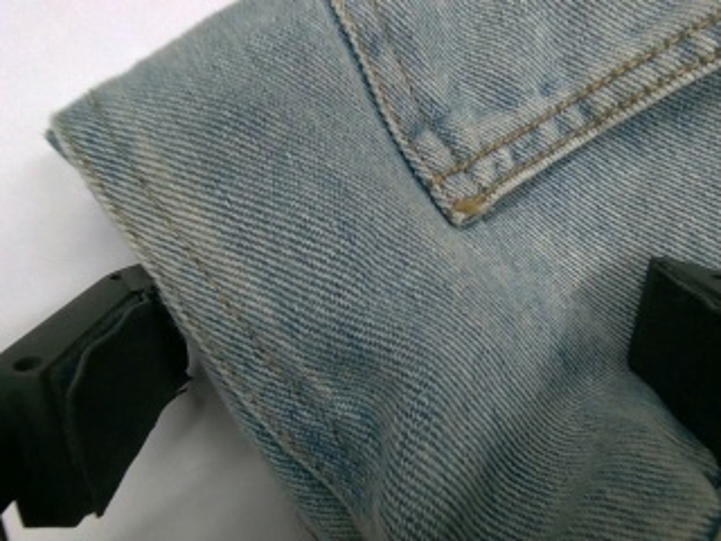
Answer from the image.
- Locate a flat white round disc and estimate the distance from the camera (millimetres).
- I can't tell, because I don't see any flat white round disc.
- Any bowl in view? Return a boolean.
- false
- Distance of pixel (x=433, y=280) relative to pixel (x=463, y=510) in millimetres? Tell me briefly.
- Roughly 33 mm in a straight line.
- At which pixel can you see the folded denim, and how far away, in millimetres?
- (x=435, y=226), 81 mm
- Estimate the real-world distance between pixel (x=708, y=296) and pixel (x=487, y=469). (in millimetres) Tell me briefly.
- About 39 mm, straight-line.
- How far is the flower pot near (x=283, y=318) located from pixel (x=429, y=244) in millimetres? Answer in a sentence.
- This photo doesn't show any flower pot.
